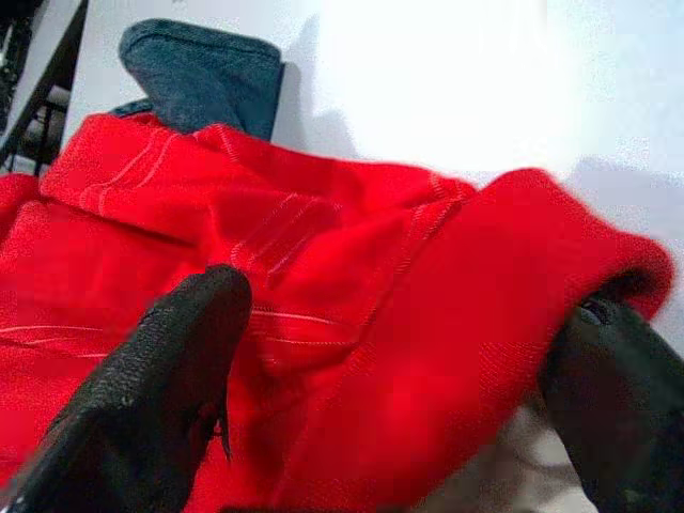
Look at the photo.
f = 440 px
> Find the depth of the surface at 478,177.
121 millimetres
> What's the extra depth of the surface at 372,293 beyond the surface at 420,383?
21 millimetres
> Could you work out the distance between the surface at 560,298 and the surface at 478,177?
53 millimetres
> closer one? the surface at 393,123 / the surface at 330,356
The surface at 330,356
